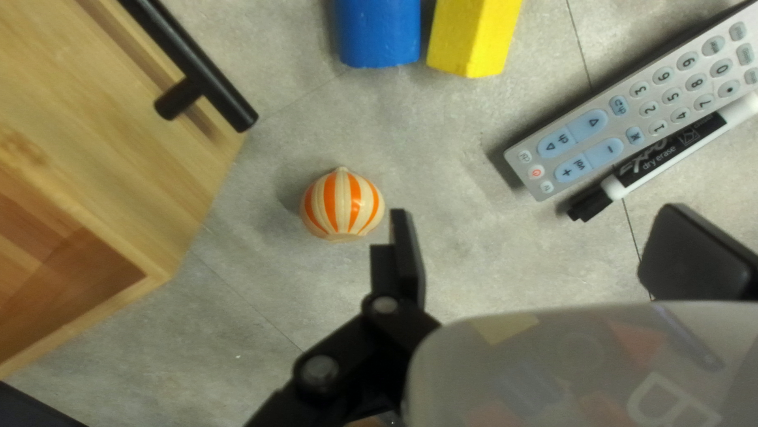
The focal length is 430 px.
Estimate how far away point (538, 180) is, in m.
0.274
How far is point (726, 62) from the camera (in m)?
0.221
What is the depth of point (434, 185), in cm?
29.9
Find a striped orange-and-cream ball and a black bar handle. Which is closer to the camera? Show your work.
Striped orange-and-cream ball: at (341, 208), depth ≈ 25.6 cm
Black bar handle: at (193, 68), depth ≈ 17.0 cm
Compare the depths: 17.0 < 25.6
Closer to the camera: black bar handle
